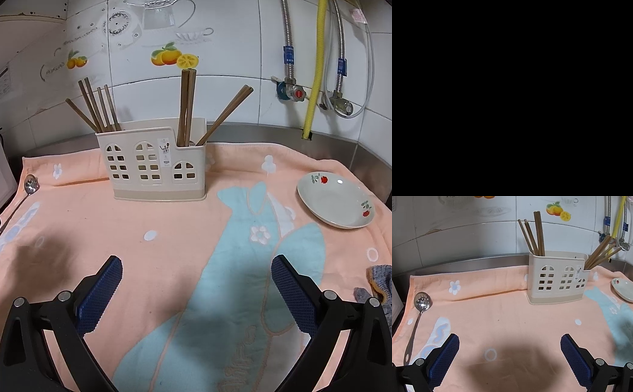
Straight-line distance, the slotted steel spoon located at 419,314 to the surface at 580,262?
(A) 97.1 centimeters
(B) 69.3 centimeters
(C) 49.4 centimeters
(C) 49.4 centimeters
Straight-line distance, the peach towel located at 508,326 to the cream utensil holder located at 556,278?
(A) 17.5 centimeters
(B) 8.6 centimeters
(A) 17.5 centimeters
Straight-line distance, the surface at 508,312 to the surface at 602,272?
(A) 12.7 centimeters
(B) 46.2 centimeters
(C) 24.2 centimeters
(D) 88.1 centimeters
(B) 46.2 centimeters
